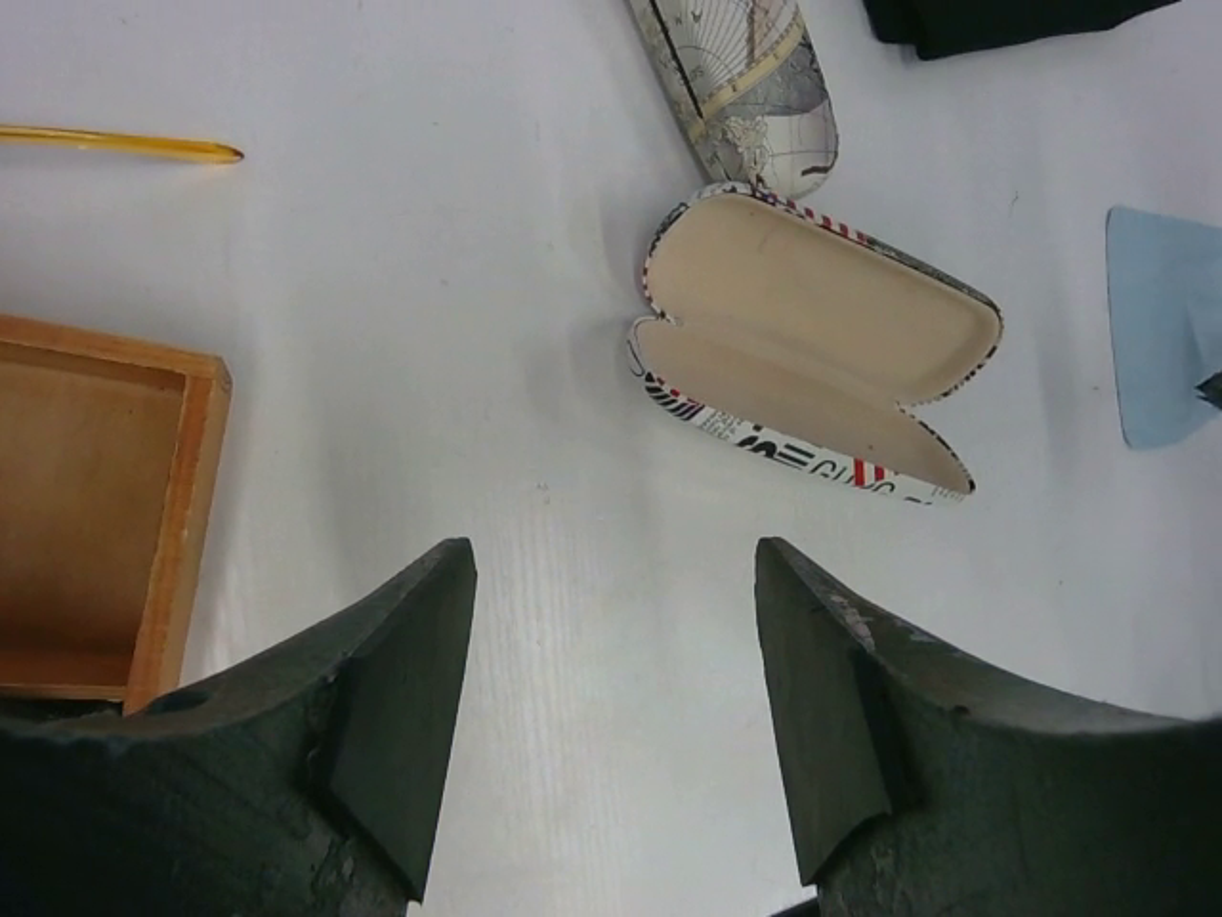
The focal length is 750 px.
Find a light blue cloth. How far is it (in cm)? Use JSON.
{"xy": [1165, 262], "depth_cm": 43.4}
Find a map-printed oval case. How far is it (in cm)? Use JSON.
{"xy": [795, 335], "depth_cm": 31.4}
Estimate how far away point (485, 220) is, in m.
0.27
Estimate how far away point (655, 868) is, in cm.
28.9
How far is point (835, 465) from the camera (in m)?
0.27
